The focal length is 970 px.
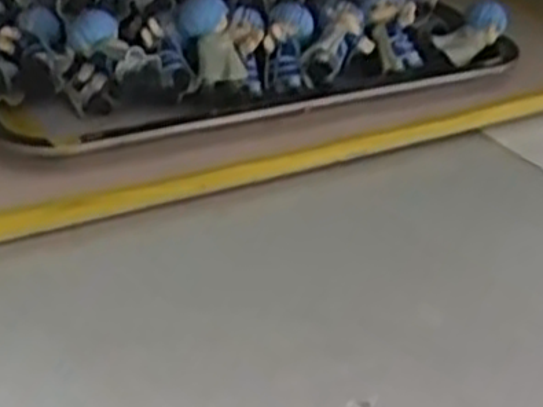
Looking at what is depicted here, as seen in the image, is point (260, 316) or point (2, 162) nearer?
point (260, 316)

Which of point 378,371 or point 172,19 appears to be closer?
point 378,371

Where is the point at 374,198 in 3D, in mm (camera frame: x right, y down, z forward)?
(54, -3, 518)

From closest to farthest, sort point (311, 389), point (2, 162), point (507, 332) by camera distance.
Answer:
point (311, 389) < point (507, 332) < point (2, 162)

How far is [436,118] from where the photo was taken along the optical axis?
0.581 m

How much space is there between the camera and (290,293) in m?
0.448

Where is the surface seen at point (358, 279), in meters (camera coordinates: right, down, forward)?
(0.040, 0.036, 0.464)

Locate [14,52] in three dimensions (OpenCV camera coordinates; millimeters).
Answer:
(-148, -87, 551)

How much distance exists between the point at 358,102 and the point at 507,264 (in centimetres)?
13.4

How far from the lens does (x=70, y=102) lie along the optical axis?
548mm

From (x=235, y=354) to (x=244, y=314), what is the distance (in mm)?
26

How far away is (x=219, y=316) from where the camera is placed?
1.388 ft

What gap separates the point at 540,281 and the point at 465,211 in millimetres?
54

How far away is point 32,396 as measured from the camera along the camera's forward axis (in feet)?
1.220

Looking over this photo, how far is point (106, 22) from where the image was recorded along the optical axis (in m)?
0.543

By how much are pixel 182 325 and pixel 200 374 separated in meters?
0.031

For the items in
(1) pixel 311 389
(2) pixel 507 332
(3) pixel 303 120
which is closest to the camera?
(1) pixel 311 389

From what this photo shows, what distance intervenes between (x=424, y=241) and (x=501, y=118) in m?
0.137

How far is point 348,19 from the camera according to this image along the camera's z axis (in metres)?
0.580

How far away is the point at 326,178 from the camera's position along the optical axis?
531mm

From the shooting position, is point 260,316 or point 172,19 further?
point 172,19

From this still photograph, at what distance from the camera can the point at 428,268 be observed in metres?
0.476

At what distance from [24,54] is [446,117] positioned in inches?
9.79
